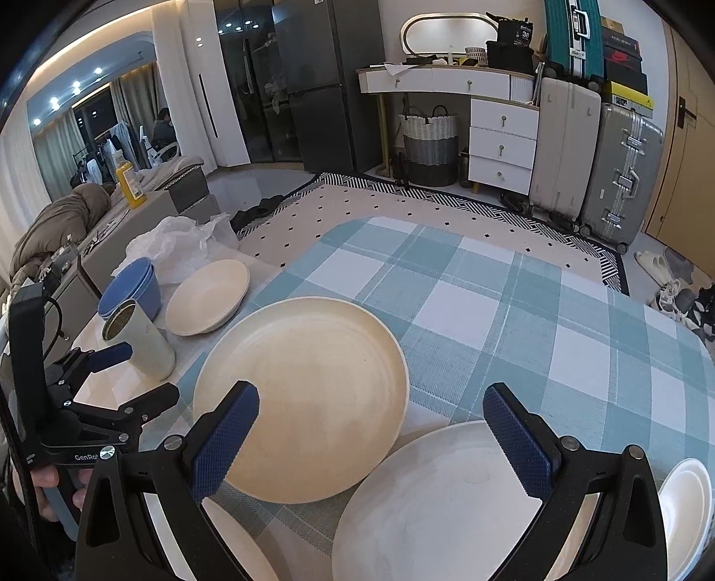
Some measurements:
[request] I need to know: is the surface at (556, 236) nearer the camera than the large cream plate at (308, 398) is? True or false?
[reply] false
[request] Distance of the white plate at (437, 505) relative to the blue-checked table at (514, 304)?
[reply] 23.4 centimeters
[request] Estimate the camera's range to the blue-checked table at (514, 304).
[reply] 29.3 centimeters
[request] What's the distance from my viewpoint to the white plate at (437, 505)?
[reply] 16.7 centimeters
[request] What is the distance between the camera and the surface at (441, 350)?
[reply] 26.4 centimeters
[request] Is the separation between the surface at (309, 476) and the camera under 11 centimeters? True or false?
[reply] false
